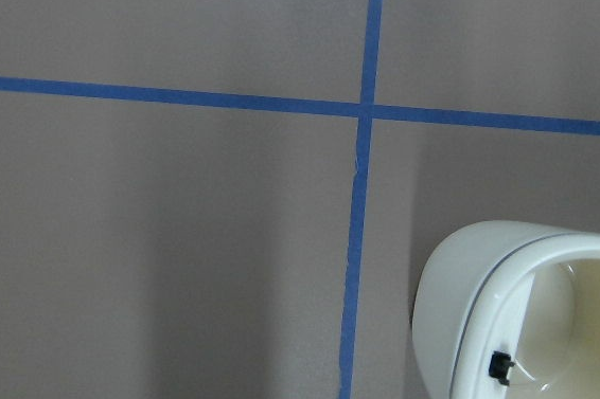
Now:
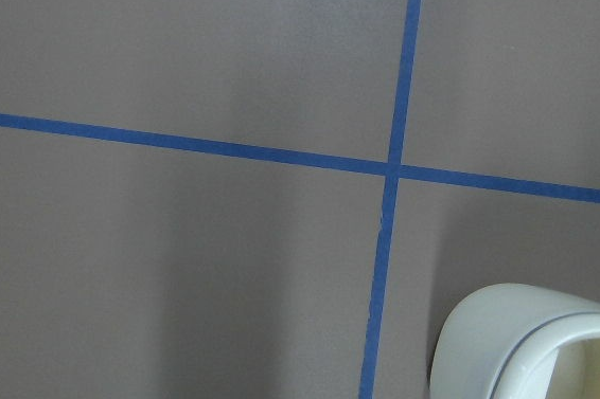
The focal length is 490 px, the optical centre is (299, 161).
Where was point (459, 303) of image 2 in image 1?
[439, 244]
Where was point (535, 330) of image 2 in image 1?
[509, 256]
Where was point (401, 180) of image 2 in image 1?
[375, 121]
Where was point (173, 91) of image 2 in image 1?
[131, 40]
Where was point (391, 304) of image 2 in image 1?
[370, 249]
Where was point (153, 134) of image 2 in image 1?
[113, 87]
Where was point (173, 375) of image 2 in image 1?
[149, 333]
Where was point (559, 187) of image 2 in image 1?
[540, 120]
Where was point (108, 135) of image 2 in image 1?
[66, 91]
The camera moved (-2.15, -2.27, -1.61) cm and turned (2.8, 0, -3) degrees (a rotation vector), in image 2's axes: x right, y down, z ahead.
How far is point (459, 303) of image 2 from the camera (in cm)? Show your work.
Same point in image 1: (439, 244)
Lens distortion: small
Without the rotation = (439, 244) rotated by (-2.8, 0, 3) degrees = (435, 276)
Parallax in y = 276 - 303 = -27 px
Pixels from centre = 276 - 161 = 115 px
Depth = (focal length * move down - pixels from centre * move ahead) / parallax = (490 * (-2.27) - 115 * (-1.61)) / (-27) = (-1112.3 - (-185.15)) / (-27) = -927.15 / (-27) = 34.3 cm
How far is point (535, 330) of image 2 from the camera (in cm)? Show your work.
Same point in image 1: (509, 256)
Lens distortion: small
Without the rotation = (509, 256) rotated by (-2.8, 0, 3) degrees = (505, 292)
Parallax in y = 292 - 330 = -38 px
Pixels from centre = 292 - 161 = 131 px
Depth = (focal length * move down - pixels from centre * move ahead) / parallax = (490 * (-2.27) - 131 * (-1.61)) / (-38) = (-1112.3 - (-210.91)) / (-38) = -901.39 / (-38) = 23.7 cm
